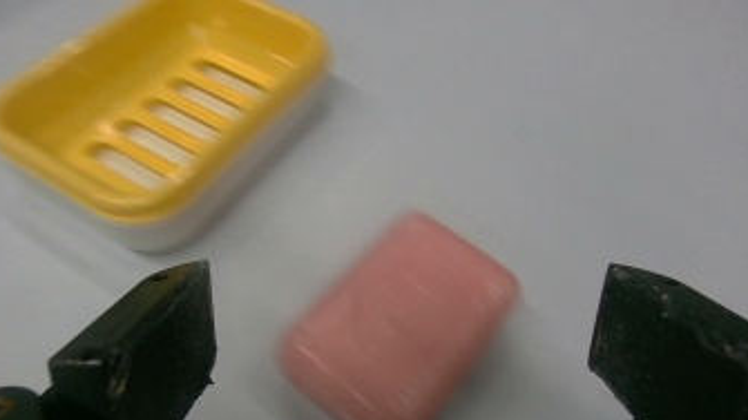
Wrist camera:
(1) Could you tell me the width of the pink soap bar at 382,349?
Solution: The pink soap bar at 382,349 is roughly 50 mm across.
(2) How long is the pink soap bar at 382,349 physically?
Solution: The longest side of the pink soap bar at 382,349 is approximately 75 mm.
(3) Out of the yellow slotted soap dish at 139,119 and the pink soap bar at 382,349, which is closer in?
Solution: For the yellow slotted soap dish at 139,119 versus the pink soap bar at 382,349, closer to the camera is the pink soap bar.
